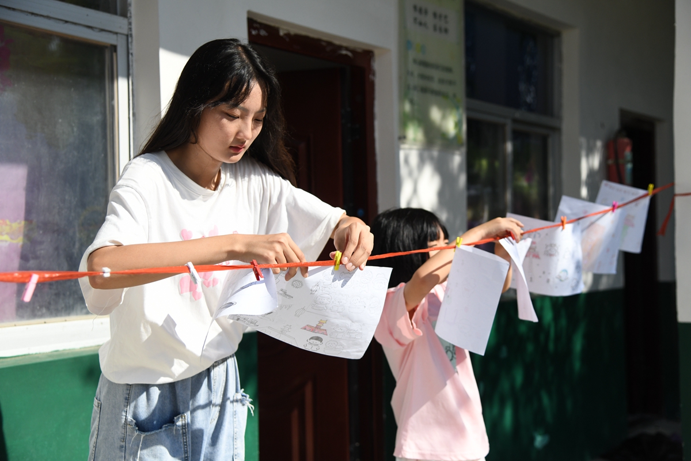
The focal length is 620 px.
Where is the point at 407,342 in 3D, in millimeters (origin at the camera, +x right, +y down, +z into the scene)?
(219, 395, 2193)

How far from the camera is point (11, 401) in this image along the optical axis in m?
2.00

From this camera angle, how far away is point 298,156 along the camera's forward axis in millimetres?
3535

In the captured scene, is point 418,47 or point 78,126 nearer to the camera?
point 78,126

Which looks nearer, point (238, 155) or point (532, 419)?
point (238, 155)

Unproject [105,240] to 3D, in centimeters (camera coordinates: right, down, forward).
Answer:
(-50, 2, 128)

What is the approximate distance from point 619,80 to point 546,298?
199cm

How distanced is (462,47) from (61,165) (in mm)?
2355

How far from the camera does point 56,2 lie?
226cm

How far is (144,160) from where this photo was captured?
1.53 meters

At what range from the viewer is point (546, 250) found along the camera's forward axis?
7.94 feet

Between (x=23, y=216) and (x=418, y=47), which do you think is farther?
(x=418, y=47)

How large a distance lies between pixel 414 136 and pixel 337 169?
45 centimetres

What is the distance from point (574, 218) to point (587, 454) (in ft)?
9.40

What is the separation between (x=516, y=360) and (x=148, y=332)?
2995 mm

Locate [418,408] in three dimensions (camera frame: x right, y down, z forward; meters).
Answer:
(0.26, 0.64, 2.24)

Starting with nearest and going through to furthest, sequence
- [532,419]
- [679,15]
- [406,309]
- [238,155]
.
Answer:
[238,155], [406,309], [679,15], [532,419]

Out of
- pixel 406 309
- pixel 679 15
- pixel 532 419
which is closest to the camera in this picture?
pixel 406 309

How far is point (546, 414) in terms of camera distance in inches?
169

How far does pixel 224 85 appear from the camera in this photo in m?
1.52

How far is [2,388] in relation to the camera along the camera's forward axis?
1.98 metres

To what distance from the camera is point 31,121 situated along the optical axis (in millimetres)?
2248

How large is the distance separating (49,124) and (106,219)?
1.15 meters
